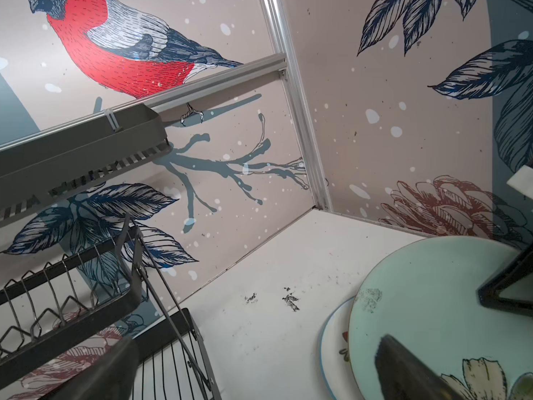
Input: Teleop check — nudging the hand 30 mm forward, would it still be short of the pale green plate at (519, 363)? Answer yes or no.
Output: yes
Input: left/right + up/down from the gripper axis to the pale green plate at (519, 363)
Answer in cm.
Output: It's 22.2 cm to the right and 11.1 cm down.
